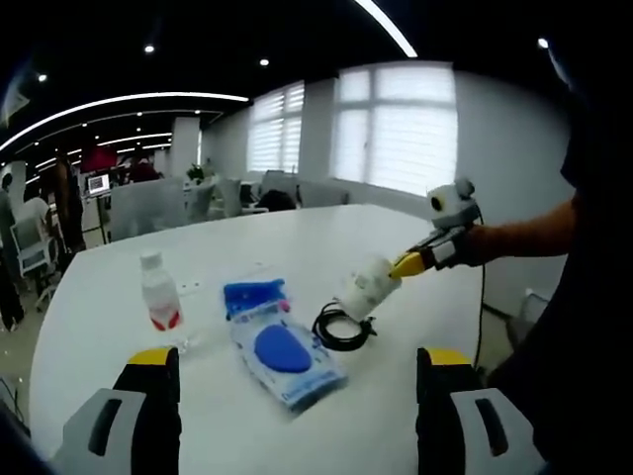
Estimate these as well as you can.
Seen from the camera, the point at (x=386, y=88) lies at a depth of 200 centimeters.
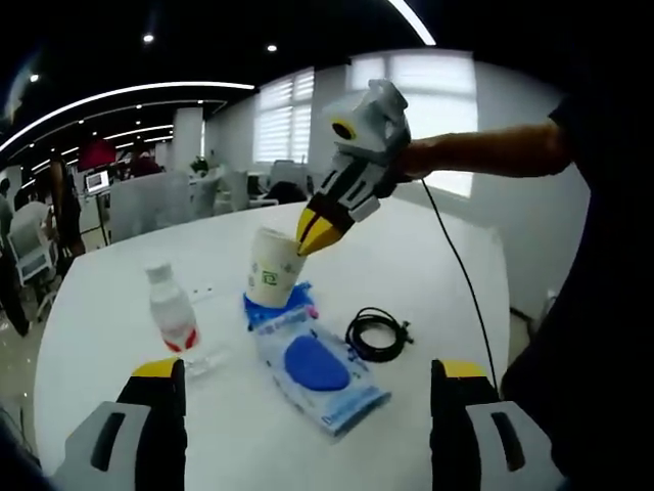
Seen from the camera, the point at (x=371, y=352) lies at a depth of 32 centimeters.
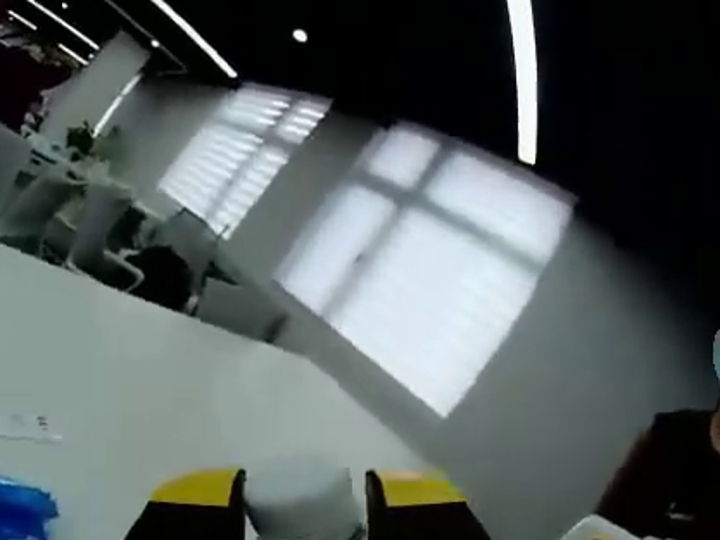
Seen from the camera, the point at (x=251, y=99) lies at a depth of 434 centimeters.
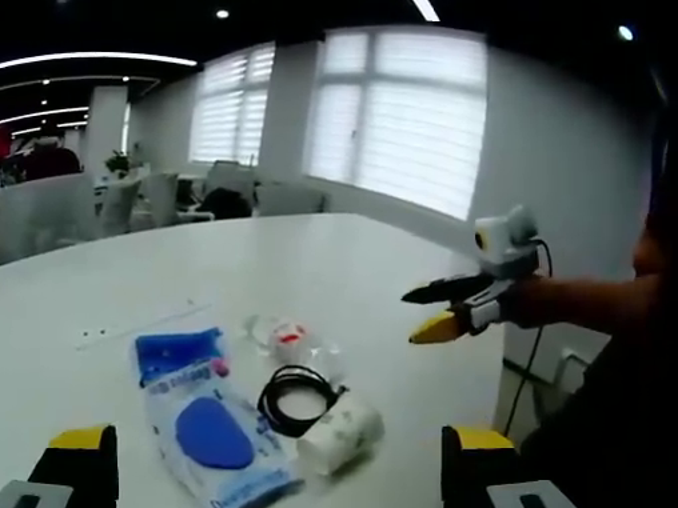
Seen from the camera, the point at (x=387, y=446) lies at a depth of 31 centimeters.
